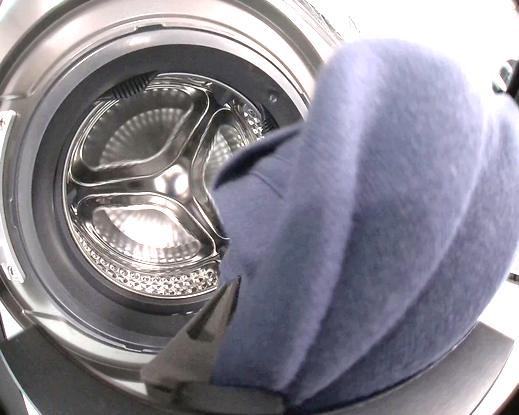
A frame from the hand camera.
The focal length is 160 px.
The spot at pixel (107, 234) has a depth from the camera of 0.29 metres.
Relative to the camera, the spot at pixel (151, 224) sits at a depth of 0.35 metres.
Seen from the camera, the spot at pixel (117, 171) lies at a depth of 0.27 metres.
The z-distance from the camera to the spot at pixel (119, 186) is 0.28 metres.
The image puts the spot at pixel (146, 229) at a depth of 0.35 metres.
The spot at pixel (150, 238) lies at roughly 0.36 metres from the camera.
